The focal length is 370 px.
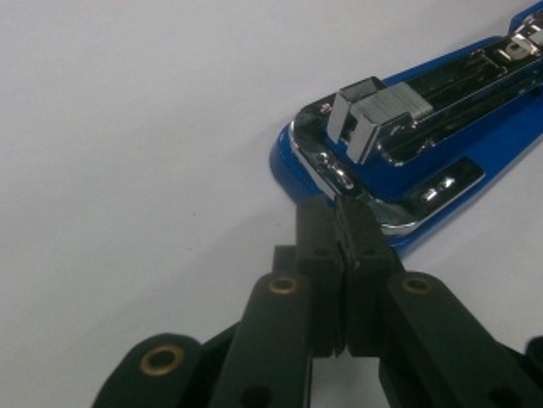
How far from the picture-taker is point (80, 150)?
0.127 meters

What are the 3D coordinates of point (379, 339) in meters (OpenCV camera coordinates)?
(0.021, 0.027, 0.071)

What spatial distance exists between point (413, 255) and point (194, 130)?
8.7 cm

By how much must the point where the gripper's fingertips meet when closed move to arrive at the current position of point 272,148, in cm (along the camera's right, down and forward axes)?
(-1.6, -2.7, 1.7)

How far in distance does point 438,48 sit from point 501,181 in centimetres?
7.8

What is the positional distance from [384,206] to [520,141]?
6.9 centimetres

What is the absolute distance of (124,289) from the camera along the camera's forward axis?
4.10 inches

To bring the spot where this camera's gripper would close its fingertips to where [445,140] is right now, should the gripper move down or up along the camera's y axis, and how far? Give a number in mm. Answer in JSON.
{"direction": "up", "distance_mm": 28}

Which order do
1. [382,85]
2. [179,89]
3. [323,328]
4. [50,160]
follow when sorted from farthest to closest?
[179,89], [50,160], [382,85], [323,328]

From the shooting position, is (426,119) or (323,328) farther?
(426,119)

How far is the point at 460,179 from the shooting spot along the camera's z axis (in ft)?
0.366

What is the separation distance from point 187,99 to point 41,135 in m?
0.051

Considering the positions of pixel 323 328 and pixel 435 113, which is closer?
pixel 323 328

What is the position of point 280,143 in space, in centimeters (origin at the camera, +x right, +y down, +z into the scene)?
(0.3, -2.0, 12.2)

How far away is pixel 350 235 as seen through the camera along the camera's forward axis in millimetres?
77

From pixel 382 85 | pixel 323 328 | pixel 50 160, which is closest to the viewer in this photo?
pixel 323 328

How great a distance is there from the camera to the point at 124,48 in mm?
156

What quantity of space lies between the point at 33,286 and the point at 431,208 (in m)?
0.114

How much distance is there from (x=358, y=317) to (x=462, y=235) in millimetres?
67

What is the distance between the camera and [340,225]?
83 millimetres

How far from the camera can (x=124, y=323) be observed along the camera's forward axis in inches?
3.92

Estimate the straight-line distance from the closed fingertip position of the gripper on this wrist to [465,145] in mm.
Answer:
57

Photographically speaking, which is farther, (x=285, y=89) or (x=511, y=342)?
(x=285, y=89)

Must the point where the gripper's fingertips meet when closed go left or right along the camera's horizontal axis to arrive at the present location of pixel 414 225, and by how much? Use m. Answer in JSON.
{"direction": "right", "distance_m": 0.025}

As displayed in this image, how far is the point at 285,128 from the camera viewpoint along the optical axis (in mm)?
125

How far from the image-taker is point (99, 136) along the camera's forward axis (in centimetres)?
13.1

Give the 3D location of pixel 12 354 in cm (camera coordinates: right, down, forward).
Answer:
(-6.4, 3.7, 9.5)
